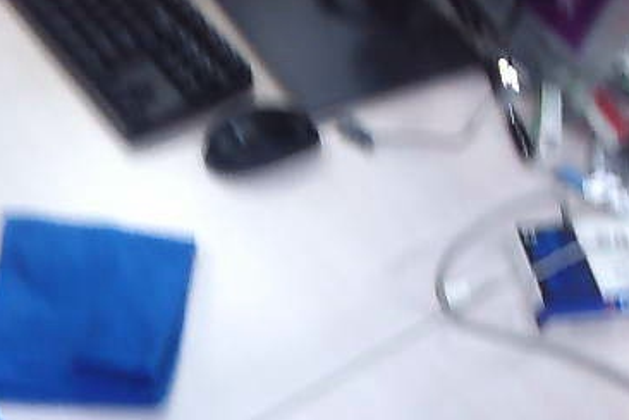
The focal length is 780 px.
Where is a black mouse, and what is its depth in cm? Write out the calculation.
Position in the image: (248, 142)
Edge pixels: (204, 155), (310, 119)
Span in pixels = sqrt((310 - 204)^2 + (155 - 119)^2) = 112 px
True span: about 10.6 cm
Distance = focal length * true span / span in pixels = 780 * 10.6 / 112 = 73.8 cm
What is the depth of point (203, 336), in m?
0.61
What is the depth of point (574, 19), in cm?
71.9
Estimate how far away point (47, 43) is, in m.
0.73
